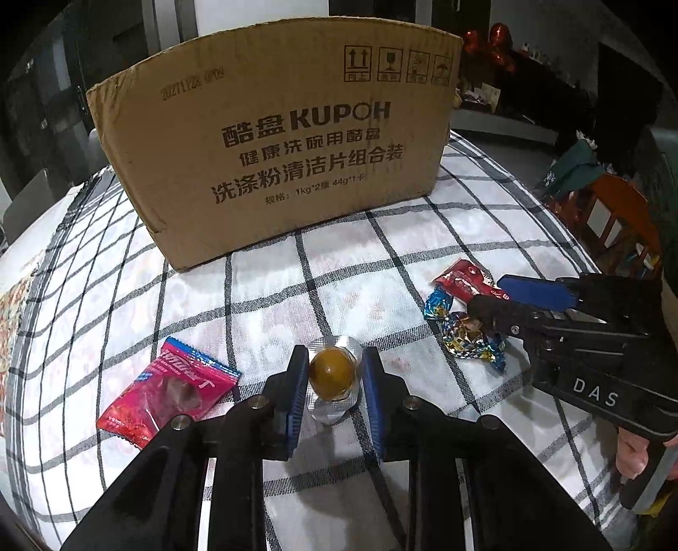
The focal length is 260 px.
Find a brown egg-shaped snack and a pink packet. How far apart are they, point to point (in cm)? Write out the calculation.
Brown egg-shaped snack: pixel (333, 370), depth ≈ 11.7 cm
Pink packet: pixel (182, 381), depth ≈ 11.0 cm
Offset across the image ≈ 7.8 cm
Depth offset = 11.7 - 11.0 = 0.7 cm
Distance = sqrt(offset across the image^2 + depth offset^2) = sqrt(7.8^2 + 0.7^2) = 7.8 cm
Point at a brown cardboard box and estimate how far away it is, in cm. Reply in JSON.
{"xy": [236, 138], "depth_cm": 11.8}
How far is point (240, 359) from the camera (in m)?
0.140
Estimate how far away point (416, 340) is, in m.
0.144
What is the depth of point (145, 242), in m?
0.203
